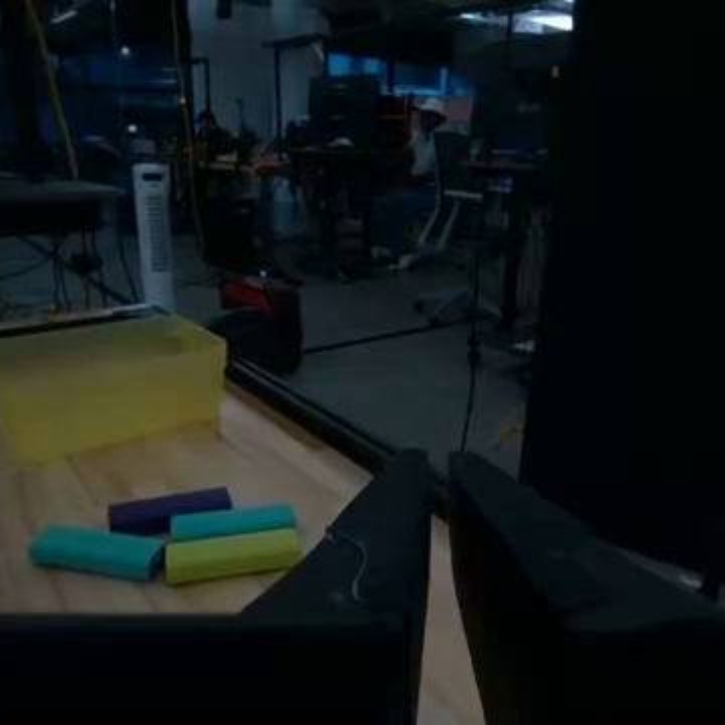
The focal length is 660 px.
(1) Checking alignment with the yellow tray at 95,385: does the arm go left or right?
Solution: left
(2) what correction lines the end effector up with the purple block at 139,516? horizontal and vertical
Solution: 15.8 centimeters to the left / 17.3 centimeters down
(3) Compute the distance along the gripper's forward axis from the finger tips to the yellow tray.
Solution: roughly 36.6 centimeters
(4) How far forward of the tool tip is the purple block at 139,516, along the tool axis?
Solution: roughly 25.0 centimeters
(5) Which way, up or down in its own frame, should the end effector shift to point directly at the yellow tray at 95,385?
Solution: down
